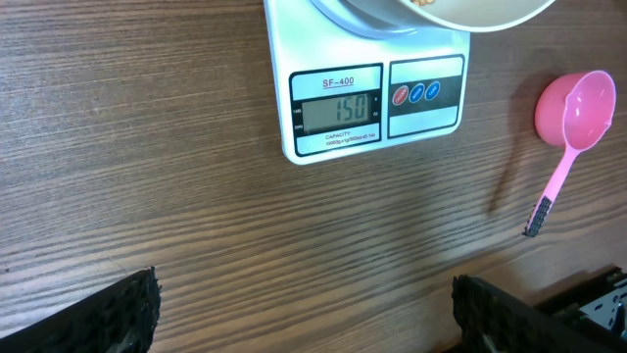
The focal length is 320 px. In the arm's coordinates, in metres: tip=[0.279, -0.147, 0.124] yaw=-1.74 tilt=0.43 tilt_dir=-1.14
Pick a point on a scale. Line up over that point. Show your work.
Scale: at (370, 74)
Where the gripper would land: (243, 184)
Offset right in the picture ≈ 0.084 m
Offset up in the picture ≈ 0.075 m
Picture right, in the arm's axes = (cos(yaw), sin(yaw)) = (cos(-1.74), sin(-1.74)) = (-0.168, -0.986)
Picture up, in the arm's axes = (-sin(yaw), cos(yaw)) = (0.986, -0.168)
Move = offset right * picture right + offset up * picture up = 0.084 * (-0.168, -0.986) + 0.075 * (0.986, -0.168) = (0.060, -0.095) m
Goal = tip + move = (0.279, -0.147) + (0.060, -0.095) = (0.339, -0.242) m
Distance to move = sqrt(0.060^2 + (-0.095)^2) = 0.112 m
Lined up before moving (within 0.02 m)? 0.112 >= 0.02, so no
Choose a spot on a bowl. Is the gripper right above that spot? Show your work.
Bowl: at (408, 16)
Where the gripper would land: (243, 184)
Offset right in the picture ≈ 0.058 m
Offset up in the picture ≈ 0.092 m
Picture right, in the arm's axes = (cos(yaw), sin(yaw)) = (cos(-1.74), sin(-1.74)) = (-0.168, -0.986)
Picture up, in the arm's axes = (-sin(yaw), cos(yaw)) = (0.986, -0.168)
Move = offset right * picture right + offset up * picture up = 0.058 * (-0.168, -0.986) + 0.092 * (0.986, -0.168) = (0.081, -0.073) m
Goal = tip + move = (0.279, -0.147) + (0.081, -0.073) = (0.360, -0.220) m
Distance to move = sqrt(0.081^2 + (-0.073)^2) = 0.109 m
Lined up (within 0.02 m)? 0.109 >= 0.02, so no
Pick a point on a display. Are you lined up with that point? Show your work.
Display: at (338, 112)
Where the gripper would land: (243, 184)
Offset right in the picture ≈ 0.061 m
Offset up in the picture ≈ 0.050 m
Picture right, in the arm's axes = (cos(yaw), sin(yaw)) = (cos(-1.74), sin(-1.74)) = (-0.168, -0.986)
Picture up, in the arm's axes = (-sin(yaw), cos(yaw)) = (0.986, -0.168)
Move = offset right * picture right + offset up * picture up = 0.061 * (-0.168, -0.986) + 0.050 * (0.986, -0.168) = (0.039, -0.069) m
Goal = tip + move = (0.279, -0.147) + (0.039, -0.069) = (0.318, -0.216) m
Distance to move = sqrt(0.039^2 + (-0.069)^2) = 0.079 m
Lined up (within 0.02 m)? 0.079 >= 0.02, so no
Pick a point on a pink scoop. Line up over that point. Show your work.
Pink scoop: at (580, 109)
Where the gripper would land: (243, 184)
Offset right in the picture ≈ 0.327 m
Offset up in the picture ≈ 0.055 m
Picture right, in the arm's axes = (cos(yaw), sin(yaw)) = (cos(-1.74), sin(-1.74)) = (-0.168, -0.986)
Picture up, in the arm's axes = (-sin(yaw), cos(yaw)) = (0.986, -0.168)
Move = offset right * picture right + offset up * picture up = 0.327 * (-0.168, -0.986) + 0.055 * (0.986, -0.168) = (-0.001, -0.332) m
Goal = tip + move = (0.279, -0.147) + (-0.001, -0.332) = (0.278, -0.479) m
Distance to move = sqrt((-0.001)^2 + (-0.332)^2) = 0.332 m
Lined up before moving (within 0.02 m)? 0.332 >= 0.02, so no
